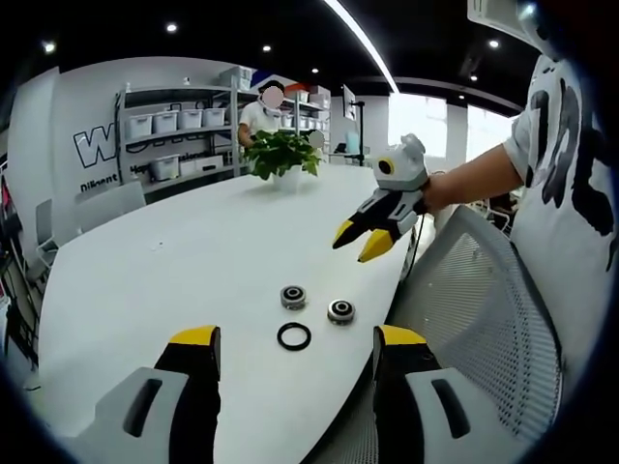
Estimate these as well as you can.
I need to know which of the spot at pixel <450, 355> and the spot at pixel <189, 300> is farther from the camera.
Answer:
the spot at pixel <189, 300>
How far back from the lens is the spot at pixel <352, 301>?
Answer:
around 32.7 centimetres
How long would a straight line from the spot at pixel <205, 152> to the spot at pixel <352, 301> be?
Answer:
around 311.0 centimetres
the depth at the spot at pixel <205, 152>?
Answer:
around 263.2 centimetres
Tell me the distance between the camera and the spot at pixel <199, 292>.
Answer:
around 33.8 centimetres
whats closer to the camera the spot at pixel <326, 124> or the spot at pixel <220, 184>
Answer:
the spot at pixel <220, 184>
